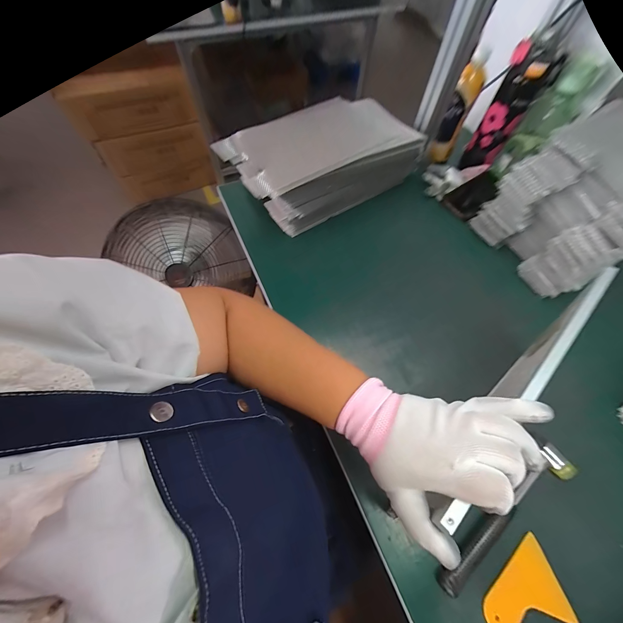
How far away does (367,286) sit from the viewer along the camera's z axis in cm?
61.5

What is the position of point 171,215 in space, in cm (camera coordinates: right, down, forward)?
(-41.9, -28.9, 82.3)

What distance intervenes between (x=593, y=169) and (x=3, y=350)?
2.224 feet

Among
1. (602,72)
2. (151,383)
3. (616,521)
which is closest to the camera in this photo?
(151,383)

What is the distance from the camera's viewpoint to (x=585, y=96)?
553 mm

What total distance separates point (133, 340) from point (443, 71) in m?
0.713

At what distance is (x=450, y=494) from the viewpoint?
0.653 ft

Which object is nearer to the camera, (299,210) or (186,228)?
(299,210)

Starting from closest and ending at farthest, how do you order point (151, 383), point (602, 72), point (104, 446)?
point (104, 446) → point (151, 383) → point (602, 72)

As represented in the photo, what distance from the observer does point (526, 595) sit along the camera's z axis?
31.9 cm

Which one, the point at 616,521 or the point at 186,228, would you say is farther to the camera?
the point at 186,228

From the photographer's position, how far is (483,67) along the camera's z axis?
582 mm

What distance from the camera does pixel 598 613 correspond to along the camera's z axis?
325 millimetres

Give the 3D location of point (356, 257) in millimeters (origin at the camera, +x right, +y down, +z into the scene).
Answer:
(100, -120, 604)

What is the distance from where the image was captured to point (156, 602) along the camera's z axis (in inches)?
5.02

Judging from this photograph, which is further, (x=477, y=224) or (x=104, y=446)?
(x=477, y=224)

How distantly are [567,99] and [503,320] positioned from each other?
47.0cm

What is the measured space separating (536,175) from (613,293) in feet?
1.216

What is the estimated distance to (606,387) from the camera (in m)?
0.452

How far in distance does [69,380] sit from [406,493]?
246mm

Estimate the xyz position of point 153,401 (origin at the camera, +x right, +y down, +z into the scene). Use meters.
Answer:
(-0.109, 0.062, 0.188)

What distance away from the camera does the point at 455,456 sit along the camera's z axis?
0.202 meters
